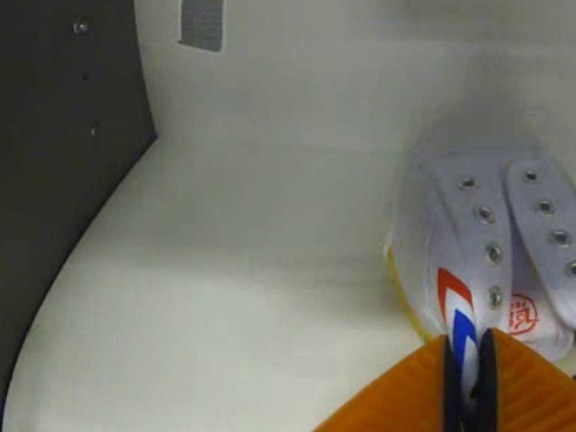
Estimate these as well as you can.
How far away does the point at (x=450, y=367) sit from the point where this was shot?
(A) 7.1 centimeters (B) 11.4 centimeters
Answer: (B) 11.4 centimeters
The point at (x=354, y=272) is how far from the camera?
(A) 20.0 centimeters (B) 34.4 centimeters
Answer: (A) 20.0 centimeters
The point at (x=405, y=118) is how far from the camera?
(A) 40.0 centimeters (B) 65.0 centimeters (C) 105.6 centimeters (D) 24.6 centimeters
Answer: (D) 24.6 centimeters
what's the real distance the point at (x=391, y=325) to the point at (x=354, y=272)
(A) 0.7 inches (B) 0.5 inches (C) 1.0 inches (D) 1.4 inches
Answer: (D) 1.4 inches
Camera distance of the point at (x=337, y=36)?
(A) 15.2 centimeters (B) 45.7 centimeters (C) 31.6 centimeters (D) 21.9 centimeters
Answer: (D) 21.9 centimeters
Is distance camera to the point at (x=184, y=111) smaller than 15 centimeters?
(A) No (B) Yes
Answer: (A) No
